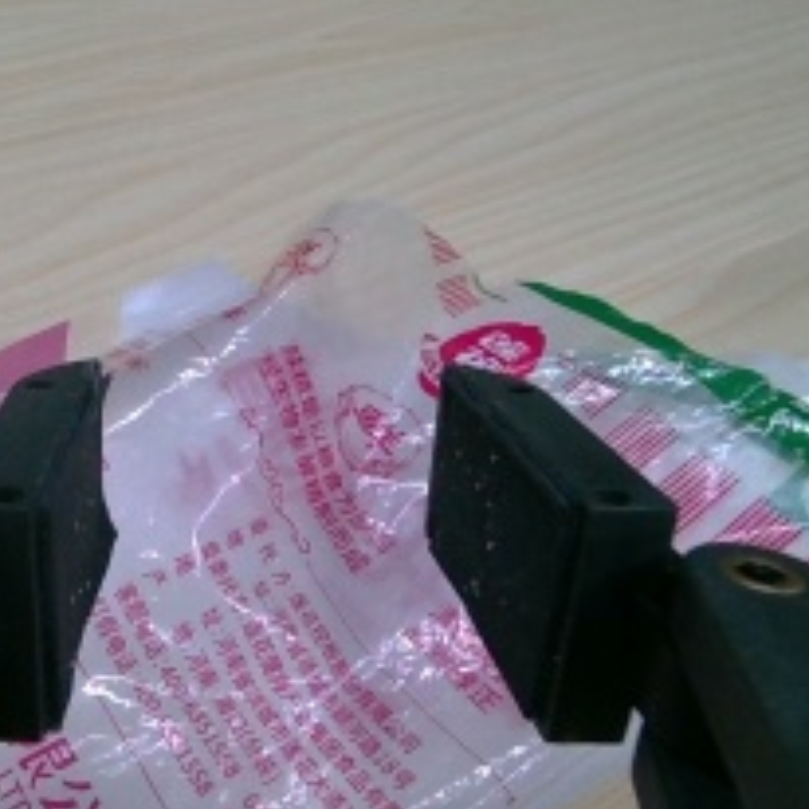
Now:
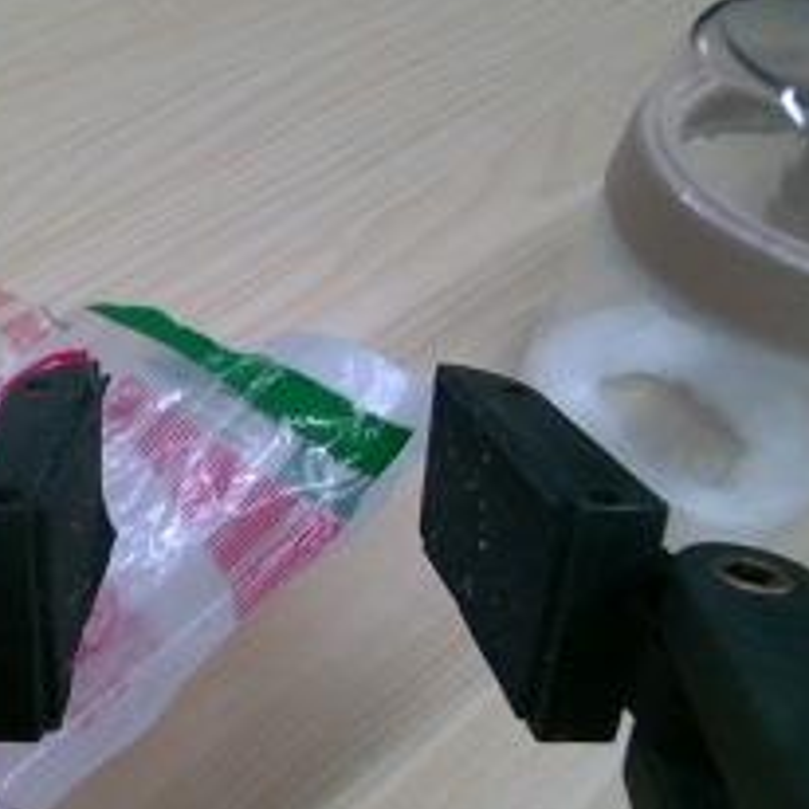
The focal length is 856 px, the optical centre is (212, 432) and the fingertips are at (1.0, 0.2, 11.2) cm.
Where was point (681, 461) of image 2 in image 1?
out of view
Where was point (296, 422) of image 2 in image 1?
[799, 451]
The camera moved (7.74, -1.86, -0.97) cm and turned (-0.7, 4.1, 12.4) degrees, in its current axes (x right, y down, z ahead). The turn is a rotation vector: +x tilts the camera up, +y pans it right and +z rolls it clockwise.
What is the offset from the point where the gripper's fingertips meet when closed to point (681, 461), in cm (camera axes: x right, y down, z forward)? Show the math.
Same point in image 1: out of view, so can't triangulate
Estimated depth ≈ 19.0 cm
Right of the camera = (x - centre x) · depth / focal length = (681 - 212) · 19.0 / 856 = 10.4 cm
Down from the camera = (y - centre y) · depth / focal length = (461 - 432) · 19.0 / 856 = 0.6 cm
Offset = (right, down, depth) - fingertips = (10.4, 0.6, 19.0) - (1.0, 0.2, 11.2) = (9.4, 0.4, 7.8) cm
Between the fingers? no
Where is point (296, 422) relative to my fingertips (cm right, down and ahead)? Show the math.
Same point in image 1: (799, 451)
Lens distortion: small
Without the rotation = (799, 451) rotated by (0.7, -4.1, -12.4) degrees = (704, 325)
Disparity in x = 704 - 296 = 408 px
Pixels from centre = 704 - 212 = 492 px
Depth = (focal length · move right - pixels from centre · move ahead) / disparity = (856 · 7.74 - 492 · (-0.97)) / 408 = (6625.44 - (-477.24)) / 408 = 7102.68 / 408 = 17.4 cm
Right of the camera = (x - centre x) · depth / focal length = (296 - 212) · 17.4 / 856 = 1.7 cm
Down from the camera = (y - centre y) · depth / focal length = (422 - 432) · 17.4 / 856 = -0.2 cm
Offset = (right, down, depth) - fingertips = (1.7, -0.2, 17.4) - (1.0, 0.2, 11.2) = (0.7, -0.4, 6.2) cm
Between the fingers? no
